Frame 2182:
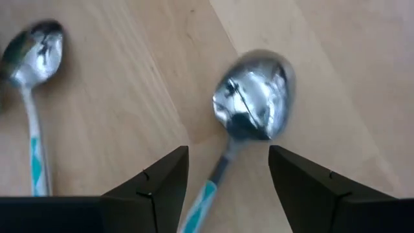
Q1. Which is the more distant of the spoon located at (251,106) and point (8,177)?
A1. point (8,177)

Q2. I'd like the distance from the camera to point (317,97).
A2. 12.1 cm

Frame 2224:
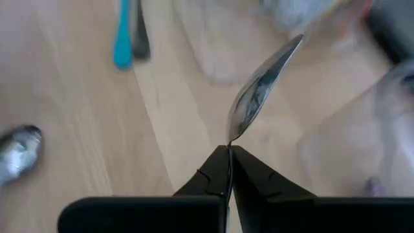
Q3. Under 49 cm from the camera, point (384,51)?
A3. yep

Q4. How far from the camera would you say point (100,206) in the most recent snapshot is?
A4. 3.5 cm

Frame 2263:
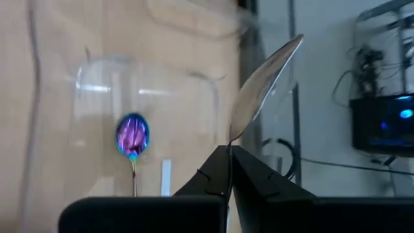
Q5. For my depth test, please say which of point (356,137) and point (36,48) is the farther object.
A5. point (356,137)

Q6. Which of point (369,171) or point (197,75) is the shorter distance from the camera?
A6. point (197,75)

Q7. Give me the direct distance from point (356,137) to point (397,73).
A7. 94.4 cm

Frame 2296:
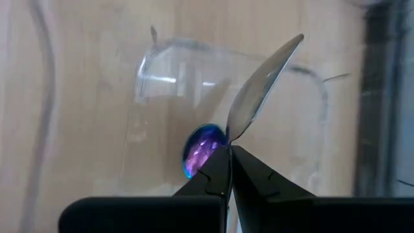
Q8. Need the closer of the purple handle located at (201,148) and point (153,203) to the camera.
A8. point (153,203)

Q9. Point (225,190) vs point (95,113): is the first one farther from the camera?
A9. nope

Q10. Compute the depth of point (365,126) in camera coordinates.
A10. 17.7 cm

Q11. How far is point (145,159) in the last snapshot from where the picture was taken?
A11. 13.9 cm

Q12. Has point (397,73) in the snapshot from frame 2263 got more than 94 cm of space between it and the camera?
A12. yep

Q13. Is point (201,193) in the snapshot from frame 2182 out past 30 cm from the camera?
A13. nope

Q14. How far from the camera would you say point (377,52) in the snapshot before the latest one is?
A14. 217.4 cm

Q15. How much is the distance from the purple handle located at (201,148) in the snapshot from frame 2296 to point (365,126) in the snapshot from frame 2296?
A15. 14.6 cm

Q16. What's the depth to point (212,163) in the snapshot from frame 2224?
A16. 8.1 cm

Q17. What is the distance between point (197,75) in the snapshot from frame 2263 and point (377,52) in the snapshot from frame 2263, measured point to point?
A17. 270.7 cm

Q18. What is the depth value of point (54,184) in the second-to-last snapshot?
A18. 17.2 cm

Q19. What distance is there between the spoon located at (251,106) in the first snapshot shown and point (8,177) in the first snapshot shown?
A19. 15.6 cm

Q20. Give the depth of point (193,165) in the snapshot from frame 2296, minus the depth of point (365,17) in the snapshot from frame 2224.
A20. -14.5 cm

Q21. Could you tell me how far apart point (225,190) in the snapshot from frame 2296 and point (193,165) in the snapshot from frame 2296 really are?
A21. 7.3 cm

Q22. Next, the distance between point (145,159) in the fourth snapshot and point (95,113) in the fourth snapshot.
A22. 4.4 cm

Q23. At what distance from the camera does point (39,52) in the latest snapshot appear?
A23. 12.5 cm

